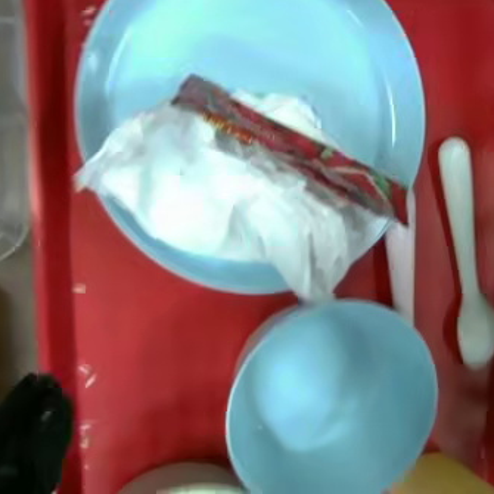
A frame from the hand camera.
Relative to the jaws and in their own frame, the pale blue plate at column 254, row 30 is 2.4 cm to the left, 5.5 cm up and 21.2 cm forward.
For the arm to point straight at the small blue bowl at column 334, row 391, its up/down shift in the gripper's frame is 14.9 cm down.
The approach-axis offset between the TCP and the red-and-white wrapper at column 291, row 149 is 15.5 cm.
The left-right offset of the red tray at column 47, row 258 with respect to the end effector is 12.4 cm to the left.
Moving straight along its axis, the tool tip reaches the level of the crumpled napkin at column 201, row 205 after 14.0 cm.
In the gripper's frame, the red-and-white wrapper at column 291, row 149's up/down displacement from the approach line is 0.5 cm up.
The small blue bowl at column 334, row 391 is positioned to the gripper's right.
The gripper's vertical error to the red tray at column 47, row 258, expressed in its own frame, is 4.5 cm down.
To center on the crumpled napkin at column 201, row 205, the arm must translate left.
